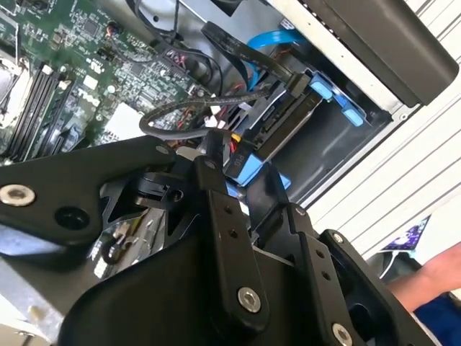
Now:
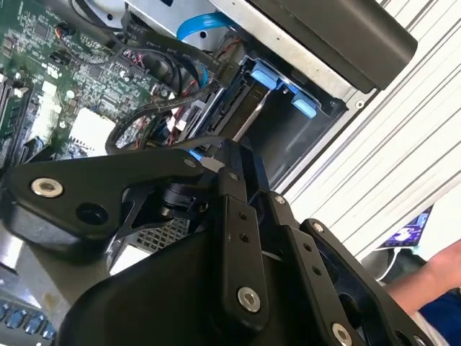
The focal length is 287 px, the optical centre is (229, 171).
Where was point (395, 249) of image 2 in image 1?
[394, 252]
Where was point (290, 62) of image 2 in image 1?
[349, 76]
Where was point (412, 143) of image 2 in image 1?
[423, 153]
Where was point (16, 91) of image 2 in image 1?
[61, 83]
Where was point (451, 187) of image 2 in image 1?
[455, 195]
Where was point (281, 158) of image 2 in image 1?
[318, 161]
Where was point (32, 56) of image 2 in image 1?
[78, 51]
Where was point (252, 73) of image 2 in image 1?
[312, 84]
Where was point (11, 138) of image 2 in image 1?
[48, 127]
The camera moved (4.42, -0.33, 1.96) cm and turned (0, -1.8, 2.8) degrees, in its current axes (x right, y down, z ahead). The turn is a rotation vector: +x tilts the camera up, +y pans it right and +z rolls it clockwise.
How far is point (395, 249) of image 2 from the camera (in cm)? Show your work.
Same point in image 1: (394, 252)
Lens distortion: small
Without the rotation = (394, 252) rotated by (0, 1.8, -2.8) degrees = (410, 245)
Shift in x = 410 - 395 = 15 px
Pixels from centre = 410 - 229 = 181 px
Depth = (focal length × move right - pixels from centre × move ahead) / shift = (287 × 4.42 - 181 × 1.96) / 15 = (1268.54 - 354.76) / 15 = 913.78 / 15 = 60.9 cm
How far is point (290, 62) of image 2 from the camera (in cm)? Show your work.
Same point in image 1: (349, 76)
Lens distortion: small
Without the rotation = (349, 76) rotated by (0, 1.8, -2.8) degrees = (355, 69)
Shift in x = 355 - 290 = 65 px
Pixels from centre = 355 - 229 = 126 px
Depth = (focal length × move right - pixels from centre × move ahead) / shift = (287 × 4.42 - 126 × 1.96) / 65 = (1268.54 - 246.96) / 65 = 1021.58 / 65 = 15.7 cm
